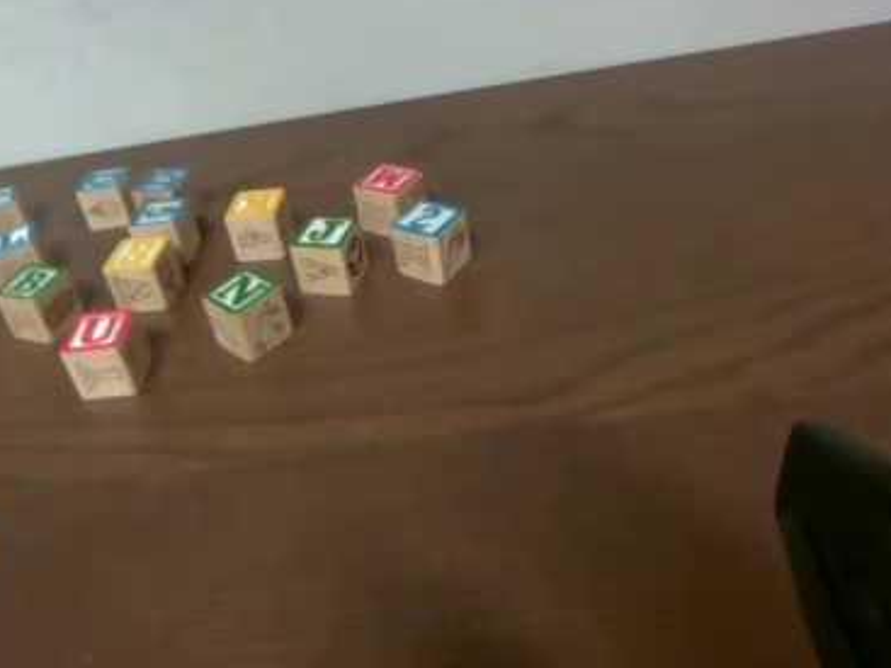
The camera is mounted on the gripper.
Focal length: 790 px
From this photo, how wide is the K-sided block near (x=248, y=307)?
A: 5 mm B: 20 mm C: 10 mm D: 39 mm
D
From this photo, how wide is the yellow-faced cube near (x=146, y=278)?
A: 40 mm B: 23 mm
A
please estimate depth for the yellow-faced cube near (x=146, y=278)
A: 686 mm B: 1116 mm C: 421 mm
C
